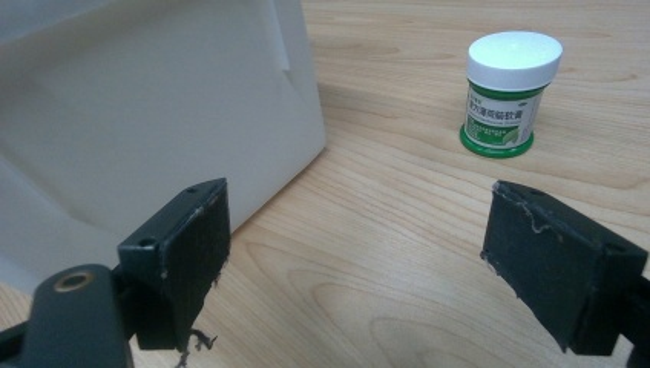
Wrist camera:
A straight line from point x=529, y=180 to the jar near x=506, y=95 would be 0.046 m long.
The z-distance from the camera to the jar near x=506, y=95 is 0.160 m.
In the comparison between point x=63, y=117 and point x=382, y=161, the closer to the camera is point x=63, y=117.
Comparing point x=29, y=244 with point x=529, y=180, the nearer to the camera is point x=29, y=244.
